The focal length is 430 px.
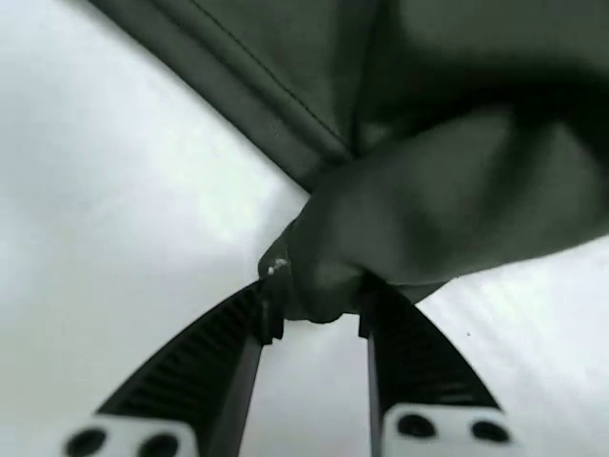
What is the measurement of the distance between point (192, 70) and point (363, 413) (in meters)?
0.128

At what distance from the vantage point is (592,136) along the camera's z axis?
0.106 meters

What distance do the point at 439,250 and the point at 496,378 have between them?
5.7cm

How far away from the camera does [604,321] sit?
0.131 meters

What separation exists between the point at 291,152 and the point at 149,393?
73 mm

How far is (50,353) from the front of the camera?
167mm

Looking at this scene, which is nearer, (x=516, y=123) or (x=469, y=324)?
(x=516, y=123)

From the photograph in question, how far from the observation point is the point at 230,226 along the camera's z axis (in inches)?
5.40

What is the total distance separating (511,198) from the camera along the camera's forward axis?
112 millimetres

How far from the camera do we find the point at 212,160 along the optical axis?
130 mm

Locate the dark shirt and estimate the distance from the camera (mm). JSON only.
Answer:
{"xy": [457, 142], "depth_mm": 114}

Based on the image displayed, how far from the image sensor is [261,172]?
0.425ft

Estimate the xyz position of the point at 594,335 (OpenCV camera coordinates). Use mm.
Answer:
(90, 33, 134)

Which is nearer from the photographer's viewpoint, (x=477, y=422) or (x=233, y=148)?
(x=477, y=422)

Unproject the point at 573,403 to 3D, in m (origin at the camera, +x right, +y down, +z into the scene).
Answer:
(0.090, 0.058, 0.143)

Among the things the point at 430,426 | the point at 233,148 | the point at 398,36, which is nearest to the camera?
the point at 430,426

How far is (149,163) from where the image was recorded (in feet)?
0.436

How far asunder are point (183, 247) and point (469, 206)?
0.293 feet
